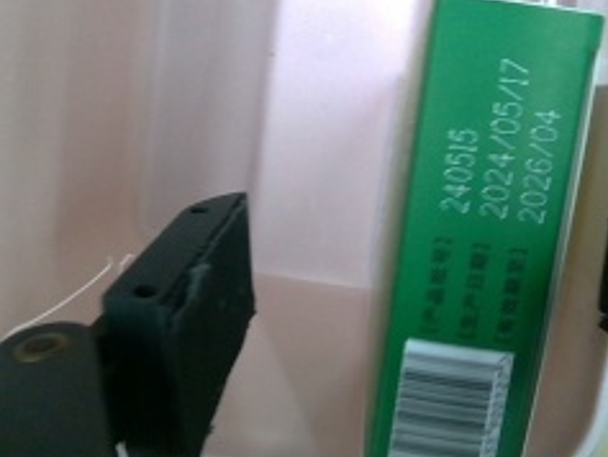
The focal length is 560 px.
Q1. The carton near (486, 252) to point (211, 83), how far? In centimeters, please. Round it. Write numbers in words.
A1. Seventeen centimetres

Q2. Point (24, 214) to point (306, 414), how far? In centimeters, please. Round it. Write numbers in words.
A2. Ten centimetres

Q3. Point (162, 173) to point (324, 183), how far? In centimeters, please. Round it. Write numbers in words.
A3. Seven centimetres

